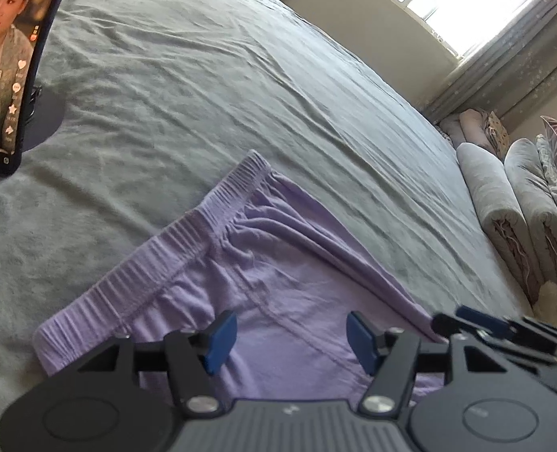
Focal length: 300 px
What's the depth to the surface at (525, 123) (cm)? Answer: Close to 174.8 centimeters.
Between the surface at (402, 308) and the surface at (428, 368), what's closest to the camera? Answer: The surface at (428, 368) is in front.
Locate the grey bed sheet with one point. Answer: (253, 103)
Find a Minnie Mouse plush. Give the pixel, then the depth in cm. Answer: I can't find the Minnie Mouse plush in this picture.
